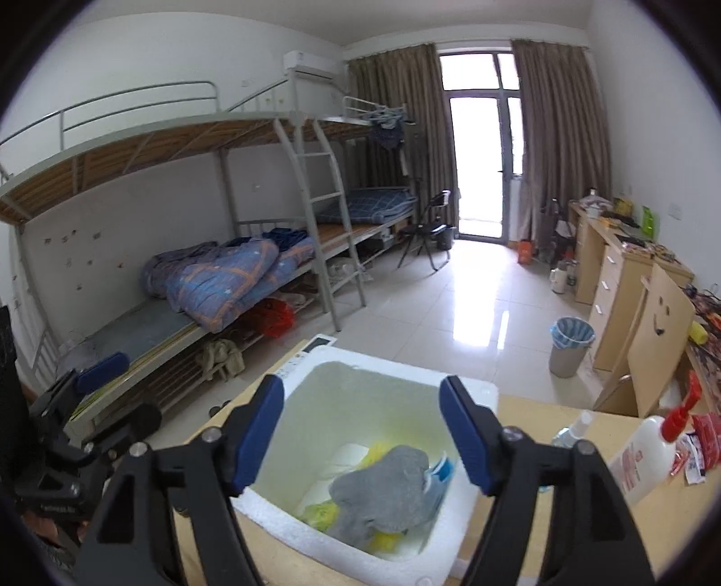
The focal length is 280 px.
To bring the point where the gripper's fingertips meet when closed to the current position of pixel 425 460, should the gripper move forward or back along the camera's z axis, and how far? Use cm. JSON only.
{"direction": "forward", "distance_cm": 7.4}

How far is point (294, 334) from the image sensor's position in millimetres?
1891

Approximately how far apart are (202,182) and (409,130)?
2.271 meters

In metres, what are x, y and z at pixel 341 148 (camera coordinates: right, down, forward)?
(-0.263, -2.121, 3.282)

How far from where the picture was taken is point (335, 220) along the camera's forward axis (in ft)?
9.383

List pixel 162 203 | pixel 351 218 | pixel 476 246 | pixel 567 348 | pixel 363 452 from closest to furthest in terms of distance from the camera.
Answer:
pixel 363 452
pixel 567 348
pixel 162 203
pixel 351 218
pixel 476 246

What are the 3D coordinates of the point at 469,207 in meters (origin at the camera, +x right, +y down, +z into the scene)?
(1.404, -1.285, 3.210)

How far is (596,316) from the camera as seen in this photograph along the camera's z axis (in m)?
1.230

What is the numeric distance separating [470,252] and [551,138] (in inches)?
68.46

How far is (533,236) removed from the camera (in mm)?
2618

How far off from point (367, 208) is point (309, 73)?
1859 millimetres

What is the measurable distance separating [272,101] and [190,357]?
8.355 feet

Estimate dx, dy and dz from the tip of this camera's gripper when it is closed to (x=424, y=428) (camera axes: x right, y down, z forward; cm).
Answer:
(5.7, 7.5, 10.3)

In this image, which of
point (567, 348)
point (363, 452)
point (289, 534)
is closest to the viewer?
point (289, 534)

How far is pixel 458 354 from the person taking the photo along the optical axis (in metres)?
1.547

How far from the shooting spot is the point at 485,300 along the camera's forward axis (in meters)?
2.032

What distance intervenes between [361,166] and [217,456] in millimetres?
4004

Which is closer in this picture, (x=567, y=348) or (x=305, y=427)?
(x=305, y=427)

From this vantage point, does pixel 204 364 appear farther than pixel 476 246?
No

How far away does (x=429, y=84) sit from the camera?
2.486 metres

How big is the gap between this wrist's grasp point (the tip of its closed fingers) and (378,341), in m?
1.633

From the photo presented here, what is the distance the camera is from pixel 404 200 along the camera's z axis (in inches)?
121.25

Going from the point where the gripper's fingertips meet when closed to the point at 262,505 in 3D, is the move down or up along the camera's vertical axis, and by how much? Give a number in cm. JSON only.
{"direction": "down", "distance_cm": 8.4}

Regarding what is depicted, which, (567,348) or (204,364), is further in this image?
(204,364)

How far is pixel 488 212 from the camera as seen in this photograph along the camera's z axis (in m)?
3.114

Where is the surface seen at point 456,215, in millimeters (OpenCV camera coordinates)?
(1217, -1157, 3235)

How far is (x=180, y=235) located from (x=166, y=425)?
147.9cm
